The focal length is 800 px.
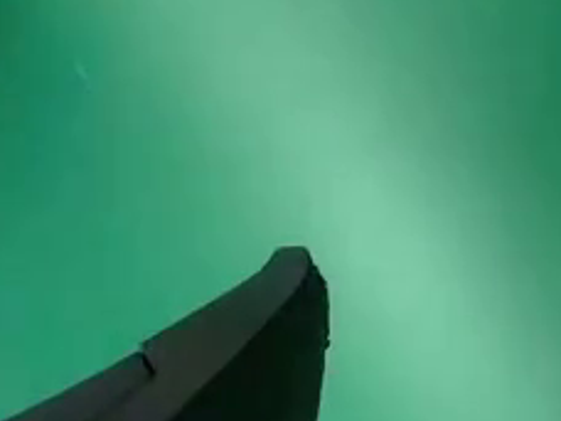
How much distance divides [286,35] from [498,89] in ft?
0.298

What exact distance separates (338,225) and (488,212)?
0.204 ft

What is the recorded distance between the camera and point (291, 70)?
1.099ft

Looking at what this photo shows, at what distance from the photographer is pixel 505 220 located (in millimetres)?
311

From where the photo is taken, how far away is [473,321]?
318 mm

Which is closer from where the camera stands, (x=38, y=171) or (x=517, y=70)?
(x=517, y=70)

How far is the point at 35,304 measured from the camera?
38.0 centimetres

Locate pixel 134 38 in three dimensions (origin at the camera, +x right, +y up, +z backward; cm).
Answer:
(-6.0, 7.4, -35.7)

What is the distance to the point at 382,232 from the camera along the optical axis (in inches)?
12.90

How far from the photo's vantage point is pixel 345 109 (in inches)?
12.95

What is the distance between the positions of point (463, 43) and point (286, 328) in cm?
24.7

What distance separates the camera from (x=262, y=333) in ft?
0.271

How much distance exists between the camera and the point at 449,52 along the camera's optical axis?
0.313 metres

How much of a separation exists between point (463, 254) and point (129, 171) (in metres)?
0.147

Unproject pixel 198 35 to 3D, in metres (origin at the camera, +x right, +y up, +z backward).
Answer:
(-0.033, 0.074, -0.347)

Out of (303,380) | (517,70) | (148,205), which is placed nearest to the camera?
(303,380)

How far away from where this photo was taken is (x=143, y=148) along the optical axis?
1.176ft

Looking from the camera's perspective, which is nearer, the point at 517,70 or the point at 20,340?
the point at 517,70

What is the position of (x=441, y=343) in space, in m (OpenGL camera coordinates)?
(0.066, -0.054, -0.323)

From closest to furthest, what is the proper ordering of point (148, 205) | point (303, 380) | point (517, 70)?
point (303, 380) → point (517, 70) → point (148, 205)

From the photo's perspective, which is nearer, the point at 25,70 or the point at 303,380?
the point at 303,380

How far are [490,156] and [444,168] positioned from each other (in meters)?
0.020
